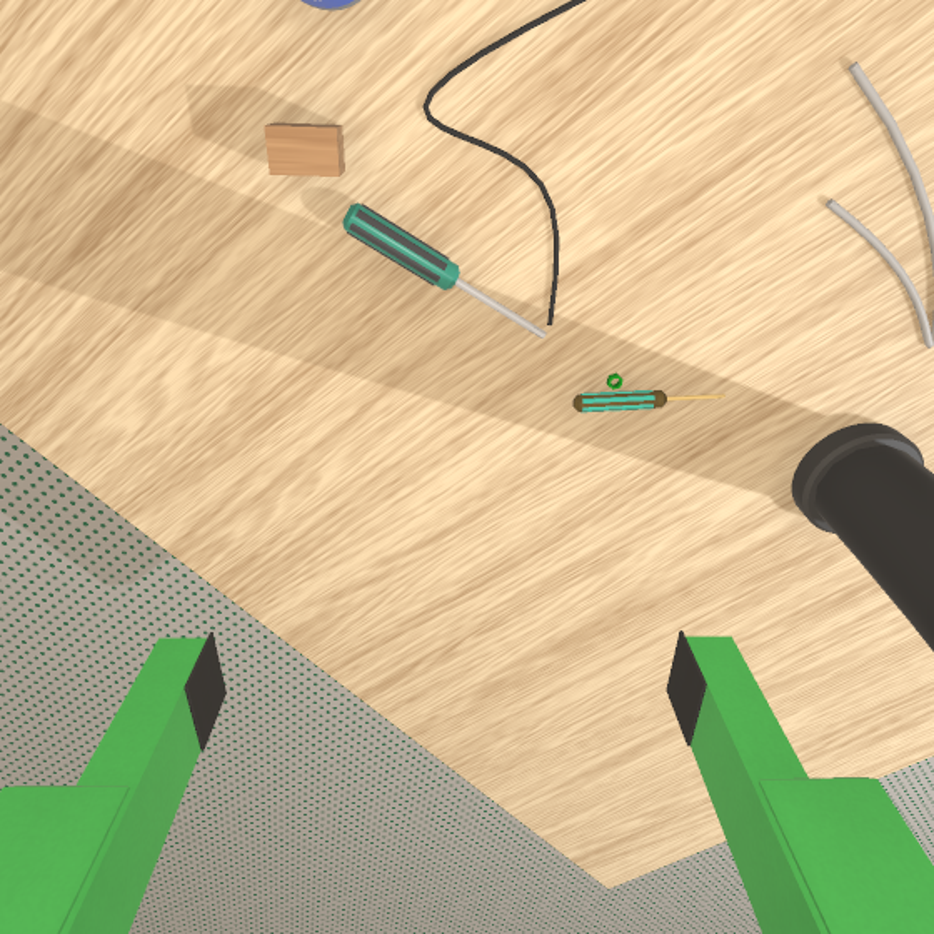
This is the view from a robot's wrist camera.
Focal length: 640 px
Prompt: Please give the horizontal and the vertical move that line up the jaws with the screwdriver at 417,257. Give it in inches. Answer in JSON. Use signs: + is left and down.
Response: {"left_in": 0.7, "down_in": -1.3}

Prompt: I need to center on the screwdriver at 629,401. Shift left or right? Answer in JSON.
Response: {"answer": "right"}

Prompt: Find: distance between gripper tips and the nut. Give it in inches. Answer in JSON.
Response: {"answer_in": 13.3}

